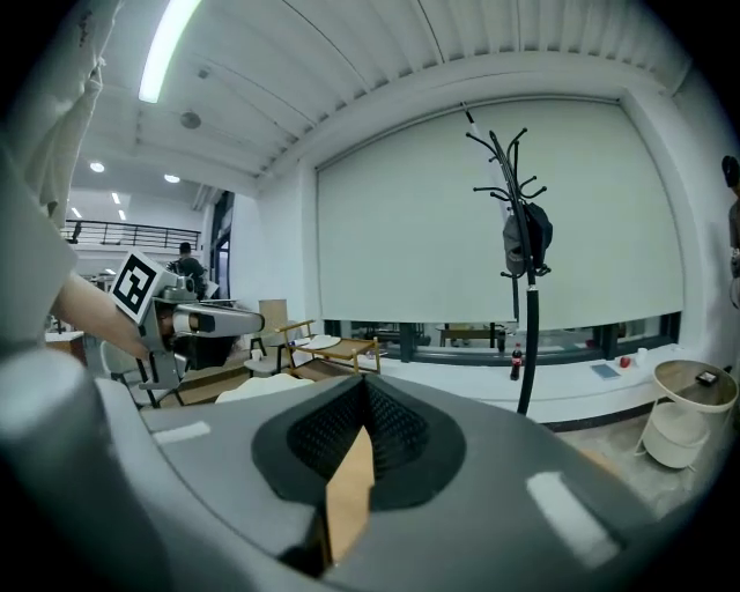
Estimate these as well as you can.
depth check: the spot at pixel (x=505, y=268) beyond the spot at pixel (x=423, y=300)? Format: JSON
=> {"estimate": false}
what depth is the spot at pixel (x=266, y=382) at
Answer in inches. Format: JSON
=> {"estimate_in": 42.8}
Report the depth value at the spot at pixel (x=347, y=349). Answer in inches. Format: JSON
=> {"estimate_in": 40.2}
